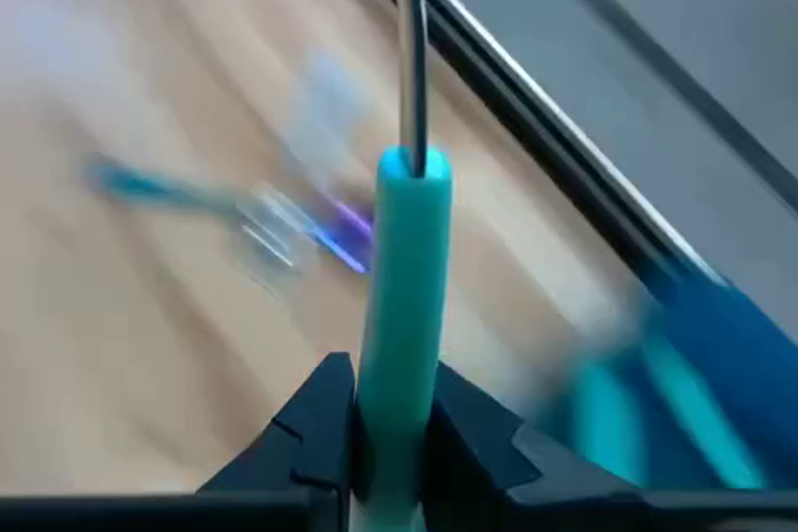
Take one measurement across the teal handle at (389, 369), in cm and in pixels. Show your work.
Physical size ≈ 1.0 cm
Edge pixels: (361, 367), (435, 374)
Size in the image = √((435 − 361)² + (374 − 367)²) = 74 px
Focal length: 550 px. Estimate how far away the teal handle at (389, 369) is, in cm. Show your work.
Depth = focal length × physical size ÷ size in the image = 550 × 1.0 ÷ 74 = 7.4 cm
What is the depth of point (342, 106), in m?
0.358
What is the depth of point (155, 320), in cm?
30.5
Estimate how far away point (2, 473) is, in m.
0.275
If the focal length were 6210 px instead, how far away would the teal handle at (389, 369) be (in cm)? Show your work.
Depth = focal length × physical size ÷ size in the image = 6210 × 1.0 ÷ 74 = 83.9 cm
